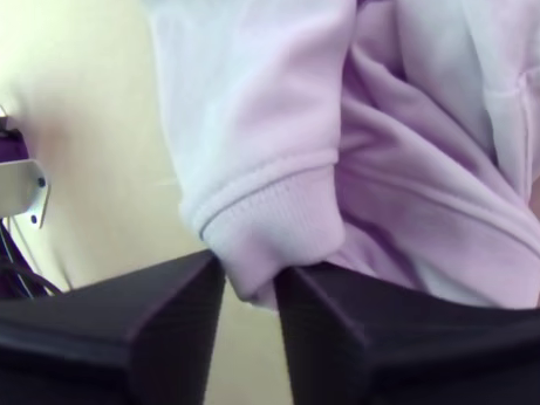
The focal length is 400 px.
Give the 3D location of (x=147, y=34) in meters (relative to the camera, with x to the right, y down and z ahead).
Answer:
(-0.064, -0.087, 0.191)

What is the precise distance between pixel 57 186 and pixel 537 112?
281 mm

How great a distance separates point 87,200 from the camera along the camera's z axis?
24.4 centimetres

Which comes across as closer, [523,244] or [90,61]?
[523,244]

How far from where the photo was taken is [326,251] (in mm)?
90

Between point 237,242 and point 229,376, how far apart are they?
15.4 cm

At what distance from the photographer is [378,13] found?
11.2 centimetres

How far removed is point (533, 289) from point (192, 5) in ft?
0.477

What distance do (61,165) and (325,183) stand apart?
0.226 m

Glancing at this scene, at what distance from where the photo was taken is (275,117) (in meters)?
0.091

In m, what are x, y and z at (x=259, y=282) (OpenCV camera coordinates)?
(-0.002, 0.019, 0.095)

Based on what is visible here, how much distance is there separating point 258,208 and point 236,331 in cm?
13.5

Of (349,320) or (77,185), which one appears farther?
(77,185)

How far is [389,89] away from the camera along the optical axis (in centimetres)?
11.5

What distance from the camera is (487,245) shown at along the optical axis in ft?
0.350

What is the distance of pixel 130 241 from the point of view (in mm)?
229

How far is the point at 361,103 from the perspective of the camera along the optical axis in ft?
0.384

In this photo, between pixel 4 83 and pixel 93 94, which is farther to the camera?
pixel 4 83

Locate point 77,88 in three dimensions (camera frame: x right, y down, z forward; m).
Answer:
(-0.122, -0.070, 0.227)

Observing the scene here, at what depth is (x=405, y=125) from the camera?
4.55 inches

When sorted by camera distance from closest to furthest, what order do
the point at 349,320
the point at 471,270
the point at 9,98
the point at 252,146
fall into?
the point at 349,320 < the point at 252,146 < the point at 471,270 < the point at 9,98

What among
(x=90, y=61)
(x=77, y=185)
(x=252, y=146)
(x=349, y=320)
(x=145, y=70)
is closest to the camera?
(x=349, y=320)

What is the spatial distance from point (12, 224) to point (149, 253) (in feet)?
0.623
